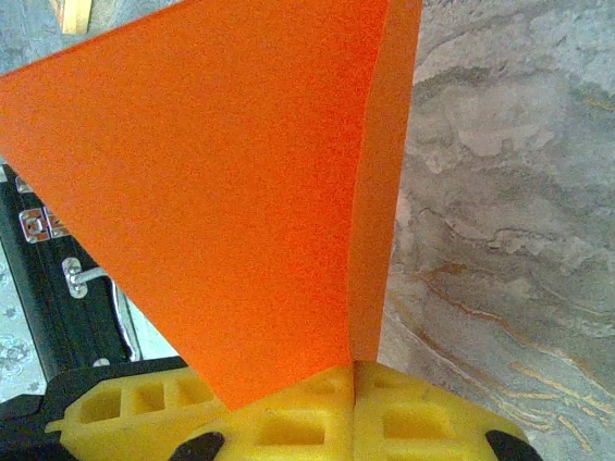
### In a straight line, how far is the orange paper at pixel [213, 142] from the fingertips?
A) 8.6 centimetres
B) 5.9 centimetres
B

